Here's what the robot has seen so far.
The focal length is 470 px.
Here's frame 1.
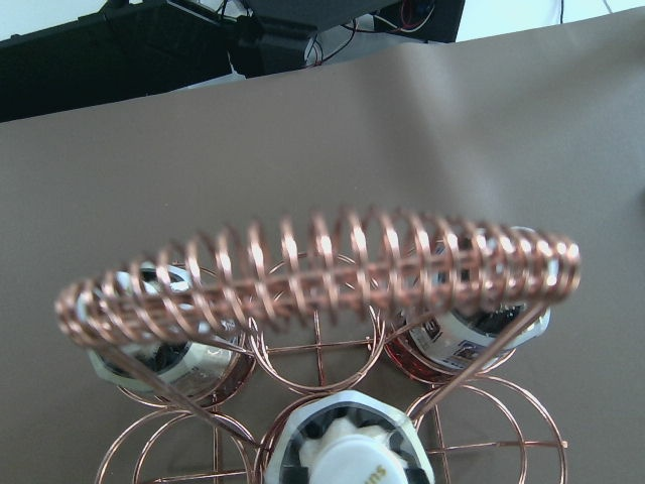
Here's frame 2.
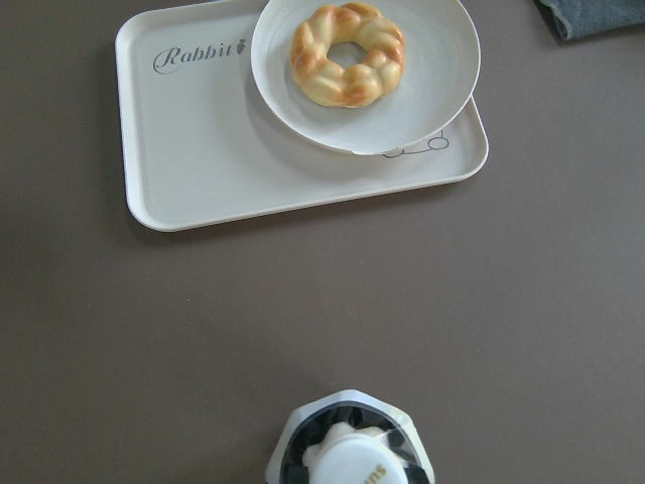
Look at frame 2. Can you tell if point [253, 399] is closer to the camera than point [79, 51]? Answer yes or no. Yes
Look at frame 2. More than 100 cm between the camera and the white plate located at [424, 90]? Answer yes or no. No
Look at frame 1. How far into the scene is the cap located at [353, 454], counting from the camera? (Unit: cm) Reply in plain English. Roughly 15.8 cm from the viewpoint.
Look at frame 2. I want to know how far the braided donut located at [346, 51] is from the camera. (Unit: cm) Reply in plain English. About 43.0 cm.
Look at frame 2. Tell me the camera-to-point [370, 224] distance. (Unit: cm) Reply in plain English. The depth is 39.1 cm.
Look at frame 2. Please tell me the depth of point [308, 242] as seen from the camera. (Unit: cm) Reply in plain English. It's roughly 38.5 cm from the lens.
